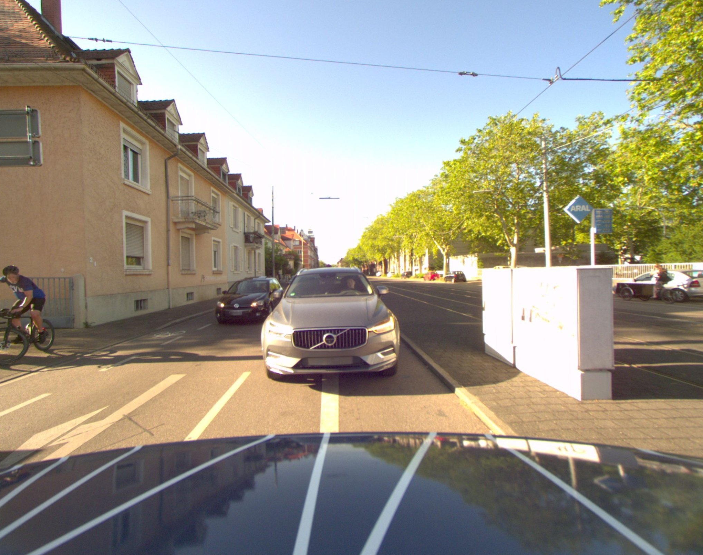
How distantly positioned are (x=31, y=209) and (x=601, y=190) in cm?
3361

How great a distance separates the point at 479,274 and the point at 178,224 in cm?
3797

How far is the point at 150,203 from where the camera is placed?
39.5 feet

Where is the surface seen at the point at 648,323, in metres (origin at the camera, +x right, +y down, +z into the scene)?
(7.68, 1.21, 8.88)

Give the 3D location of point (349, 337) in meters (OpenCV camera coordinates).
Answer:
(-0.06, 0.73, 3.82)

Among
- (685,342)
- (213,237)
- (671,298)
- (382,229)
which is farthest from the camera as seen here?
(382,229)

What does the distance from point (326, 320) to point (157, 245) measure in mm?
11614

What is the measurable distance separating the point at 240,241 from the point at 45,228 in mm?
16304

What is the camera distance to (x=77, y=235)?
8.58 m

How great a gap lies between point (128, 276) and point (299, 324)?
9.78m

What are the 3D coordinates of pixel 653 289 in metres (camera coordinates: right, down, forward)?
(12.95, 0.54, 14.72)

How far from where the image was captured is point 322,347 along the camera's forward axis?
12.4 feet

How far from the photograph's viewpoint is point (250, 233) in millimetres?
25963

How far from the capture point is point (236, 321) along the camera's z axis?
30.7 ft

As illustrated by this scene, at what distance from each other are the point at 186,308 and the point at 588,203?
28.5 meters

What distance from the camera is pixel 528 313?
4214 mm

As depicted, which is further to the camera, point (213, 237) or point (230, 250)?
point (230, 250)

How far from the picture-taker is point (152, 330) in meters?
9.26

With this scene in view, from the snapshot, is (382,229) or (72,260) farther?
(382,229)

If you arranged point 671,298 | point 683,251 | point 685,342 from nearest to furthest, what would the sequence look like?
point 685,342 → point 671,298 → point 683,251

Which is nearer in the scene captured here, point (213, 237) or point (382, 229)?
point (213, 237)

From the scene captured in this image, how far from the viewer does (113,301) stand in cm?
981

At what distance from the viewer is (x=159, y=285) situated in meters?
12.7
